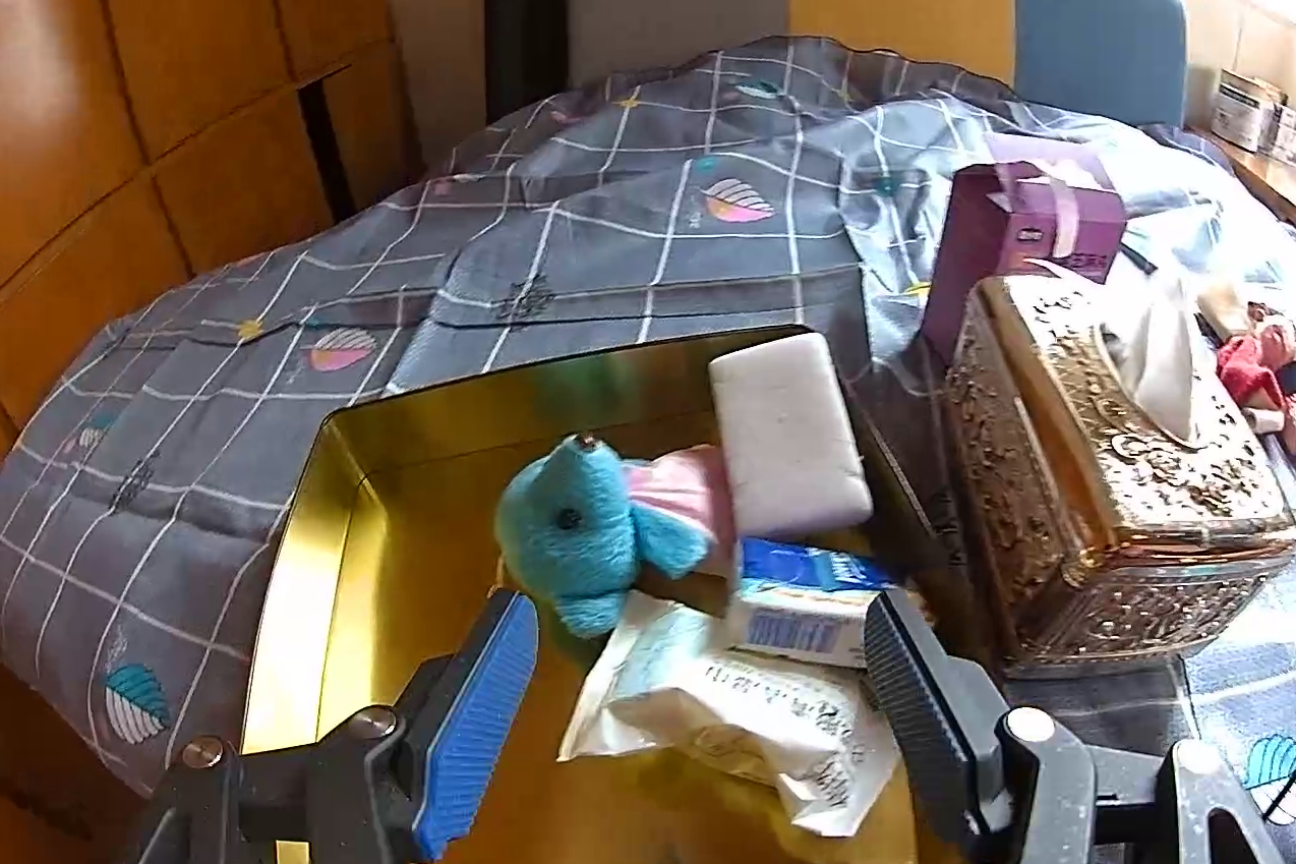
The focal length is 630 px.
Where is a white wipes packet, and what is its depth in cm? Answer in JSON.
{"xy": [789, 727], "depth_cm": 18.4}
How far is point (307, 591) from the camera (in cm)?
25.5
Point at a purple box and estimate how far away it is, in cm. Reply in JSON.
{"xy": [1049, 204], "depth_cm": 28.2}
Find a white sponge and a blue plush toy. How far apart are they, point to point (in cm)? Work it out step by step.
White sponge: pixel (777, 401), depth ≈ 28.4 cm
Blue plush toy: pixel (574, 538), depth ≈ 24.5 cm
Difference in the image plane ≈ 10.3 cm
Depth difference = 28.4 - 24.5 = 3.9 cm
Total distance = sqrt(difference in the image plane^2 + depth difference^2) = sqrt(10.3^2 + 3.9^2) = 11.0 cm
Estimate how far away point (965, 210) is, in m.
0.324
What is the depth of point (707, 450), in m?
0.300
